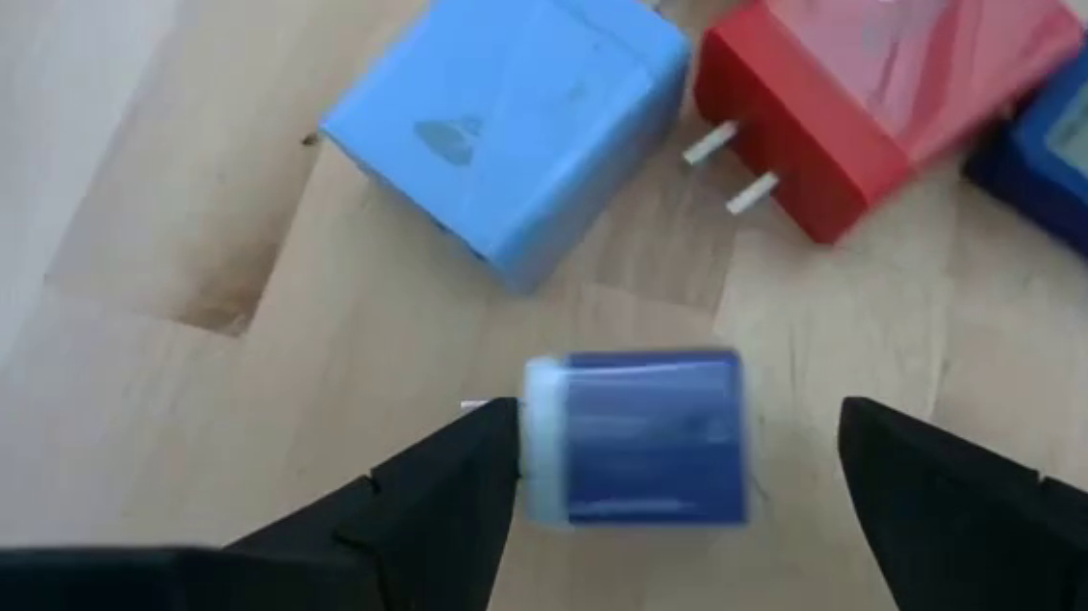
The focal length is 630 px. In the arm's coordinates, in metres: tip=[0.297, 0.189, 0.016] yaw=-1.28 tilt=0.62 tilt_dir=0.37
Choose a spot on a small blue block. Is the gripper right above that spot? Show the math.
Small blue block: at (635, 438)
Spot straight below the gripper: (678, 420)
Error right in the image ≈ -0.007 m
Error up in the image ≈ -0.004 m
Image right, in the arm's axes = (cos(yaw), sin(yaw)) = (cos(-1.28), sin(-1.28)) = (0.287, -0.958)
Image up, in the arm's axes = (-sin(yaw), cos(yaw)) = (0.958, 0.287)
Move = error right × image right + error up × image up = -0.007 × (0.287, -0.958) + (-0.004) × (0.958, 0.287) = (-0.006, 0.006) m
Target = tip + move = (0.297, 0.189) + (-0.006, 0.006) = (0.291, 0.195) m
Length of the move = √((-0.006)² + 0.006²) = 0.008 m
Lined up (within 0.02 m)? 0.008 < 0.02, so yes
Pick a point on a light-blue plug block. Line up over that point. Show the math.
Light-blue plug block: at (504, 108)
Spot straight below the gripper: (678, 420)
Error right in the image ≈ -0.028 m
Error up in the image ≈ 0.051 m
Image right, in the arm's axes = (cos(yaw), sin(yaw)) = (cos(-1.28), sin(-1.28)) = (0.287, -0.958)
Image up, in the arm's axes = (-sin(yaw), cos(yaw)) = (0.958, 0.287)
Move = error right × image right + error up × image up = -0.028 × (0.287, -0.958) + 0.051 × (0.958, 0.287) = (0.041, 0.041) m
Target = tip + move = (0.297, 0.189) + (0.041, 0.041) = (0.338, 0.230) m
Length of the move = √(0.041² + 0.041²) = 0.058 m
Lined up before moving (within 0.02 m)? 0.058 ≥ 0.02, so no
